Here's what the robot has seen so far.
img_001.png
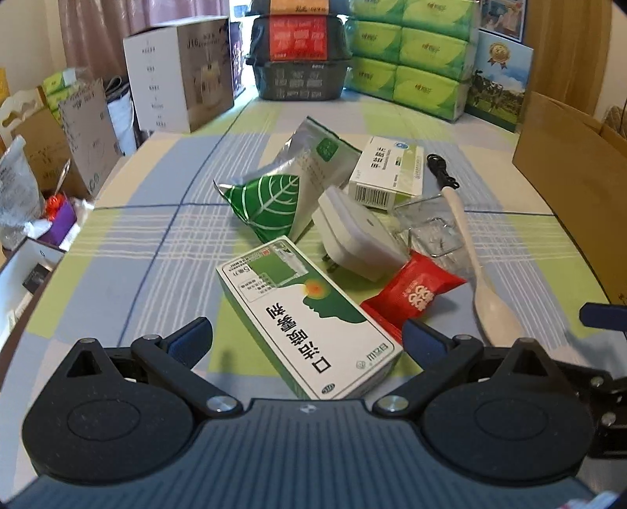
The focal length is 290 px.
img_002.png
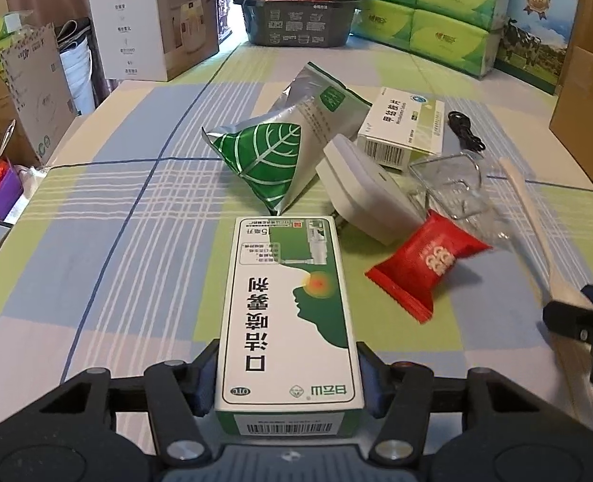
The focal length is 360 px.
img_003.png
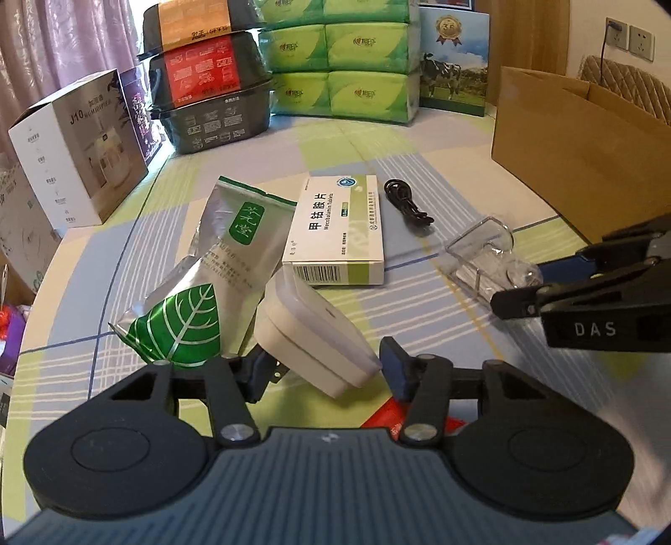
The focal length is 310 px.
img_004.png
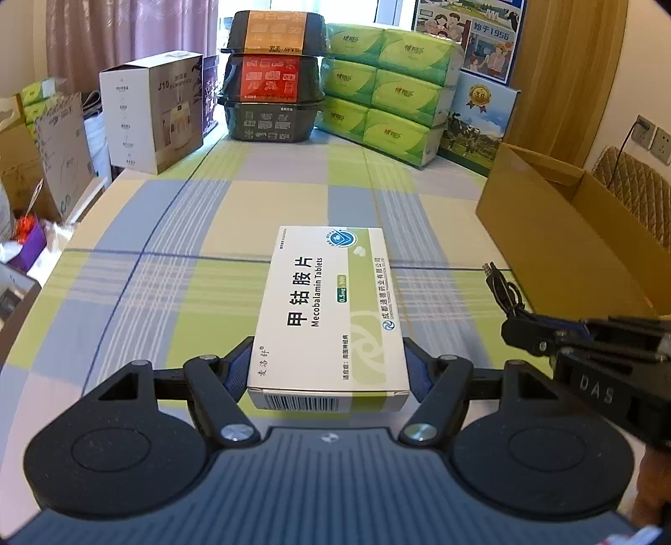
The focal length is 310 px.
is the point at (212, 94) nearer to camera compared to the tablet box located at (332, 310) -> No
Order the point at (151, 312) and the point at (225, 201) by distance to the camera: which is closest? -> point at (151, 312)
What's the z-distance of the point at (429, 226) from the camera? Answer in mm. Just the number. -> 425
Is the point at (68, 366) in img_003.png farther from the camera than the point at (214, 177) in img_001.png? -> No
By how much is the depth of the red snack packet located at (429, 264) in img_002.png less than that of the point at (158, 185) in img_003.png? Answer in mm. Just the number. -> 200
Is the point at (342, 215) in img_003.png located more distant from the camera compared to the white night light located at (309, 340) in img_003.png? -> Yes
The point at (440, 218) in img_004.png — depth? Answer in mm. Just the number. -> 444
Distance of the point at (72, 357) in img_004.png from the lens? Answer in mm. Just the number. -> 207
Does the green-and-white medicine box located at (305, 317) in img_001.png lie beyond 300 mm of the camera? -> No
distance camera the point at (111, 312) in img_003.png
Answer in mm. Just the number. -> 229
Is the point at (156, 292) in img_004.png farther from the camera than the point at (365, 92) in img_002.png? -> No
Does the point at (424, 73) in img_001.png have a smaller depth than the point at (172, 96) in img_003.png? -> No
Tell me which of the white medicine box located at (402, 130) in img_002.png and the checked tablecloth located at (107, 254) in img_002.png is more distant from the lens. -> white medicine box
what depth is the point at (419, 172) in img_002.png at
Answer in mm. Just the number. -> 266
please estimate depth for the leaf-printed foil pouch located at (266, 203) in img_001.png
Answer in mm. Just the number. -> 238
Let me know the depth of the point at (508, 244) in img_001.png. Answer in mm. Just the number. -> 249
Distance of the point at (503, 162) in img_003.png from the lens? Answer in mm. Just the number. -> 341
